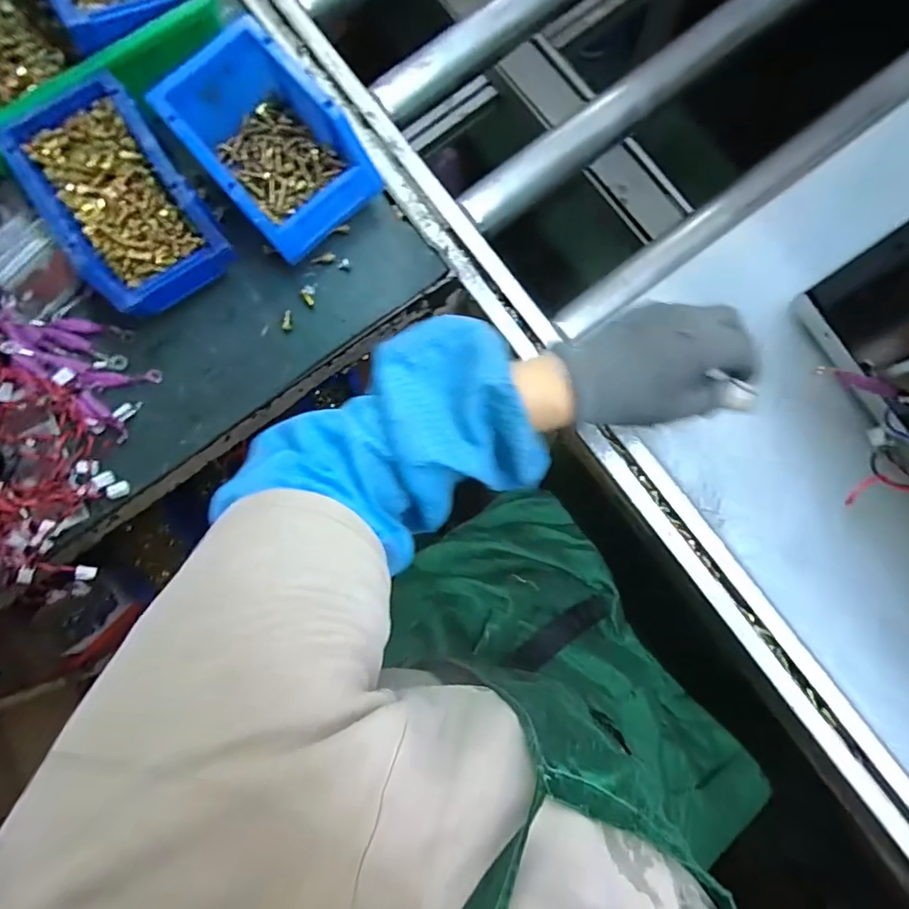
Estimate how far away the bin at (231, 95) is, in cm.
44.6
